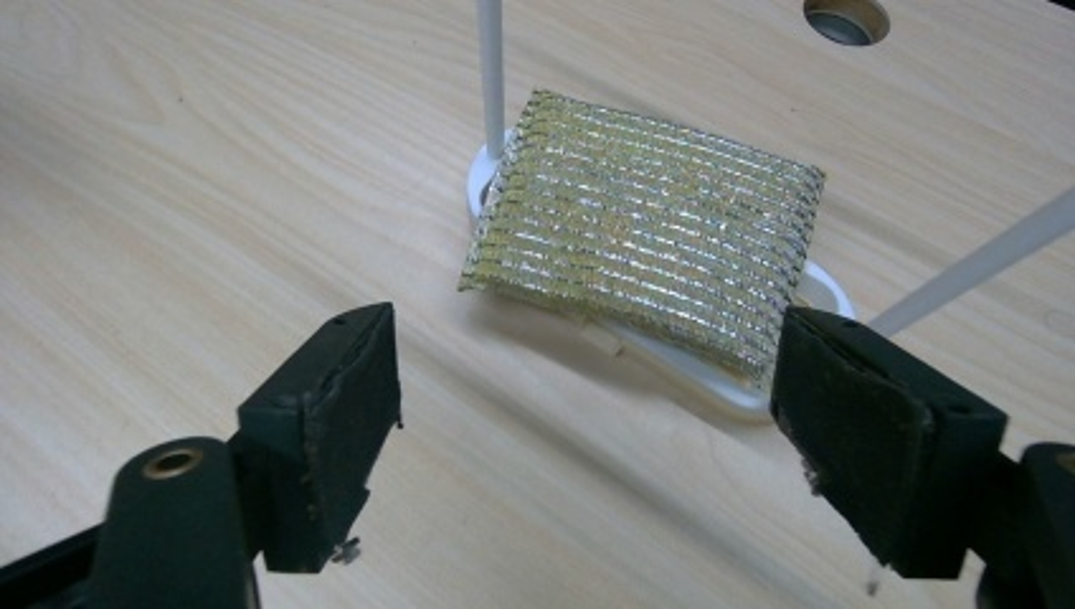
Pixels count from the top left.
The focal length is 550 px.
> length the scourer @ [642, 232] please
12.3 cm.
